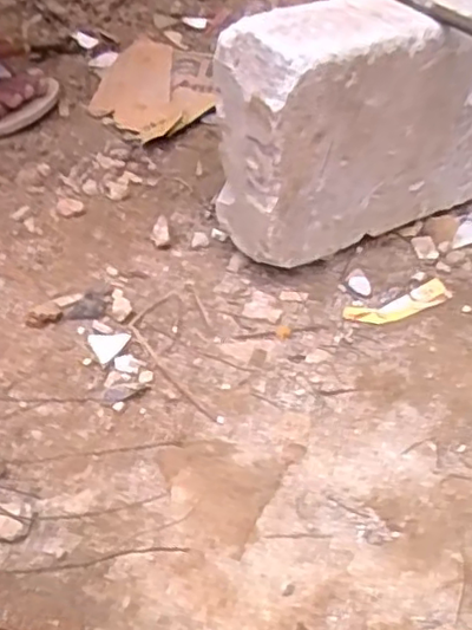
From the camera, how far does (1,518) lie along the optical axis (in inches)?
20.16

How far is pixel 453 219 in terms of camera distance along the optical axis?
772mm

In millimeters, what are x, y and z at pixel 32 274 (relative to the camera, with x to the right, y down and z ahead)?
(-206, -39, 741)

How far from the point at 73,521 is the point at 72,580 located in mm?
47

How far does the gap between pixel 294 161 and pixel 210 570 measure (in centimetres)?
33.5

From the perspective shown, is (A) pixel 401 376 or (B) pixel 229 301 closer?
(A) pixel 401 376

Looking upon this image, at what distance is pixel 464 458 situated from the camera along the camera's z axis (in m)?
0.537

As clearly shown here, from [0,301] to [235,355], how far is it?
24.0 centimetres

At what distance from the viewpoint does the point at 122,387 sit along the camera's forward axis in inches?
24.16

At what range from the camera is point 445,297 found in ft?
2.258

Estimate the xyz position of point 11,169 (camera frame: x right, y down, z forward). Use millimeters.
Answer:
(-265, -169, 875)

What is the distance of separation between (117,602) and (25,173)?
0.561 meters

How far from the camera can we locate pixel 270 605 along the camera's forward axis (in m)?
0.453

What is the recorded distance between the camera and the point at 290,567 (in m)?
0.470

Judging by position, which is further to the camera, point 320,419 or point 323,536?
point 320,419

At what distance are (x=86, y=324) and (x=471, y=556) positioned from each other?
0.394m

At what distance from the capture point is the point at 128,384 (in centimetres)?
61.5

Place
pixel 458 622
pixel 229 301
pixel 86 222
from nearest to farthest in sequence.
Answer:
pixel 458 622 → pixel 229 301 → pixel 86 222

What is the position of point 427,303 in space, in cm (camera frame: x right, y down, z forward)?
(18.4, -1.1, 68.4)

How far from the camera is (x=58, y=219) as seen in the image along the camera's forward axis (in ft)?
2.631

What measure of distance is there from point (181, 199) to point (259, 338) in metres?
0.233

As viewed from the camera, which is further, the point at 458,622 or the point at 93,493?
the point at 93,493

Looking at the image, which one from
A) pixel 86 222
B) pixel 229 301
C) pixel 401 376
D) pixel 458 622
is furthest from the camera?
pixel 86 222
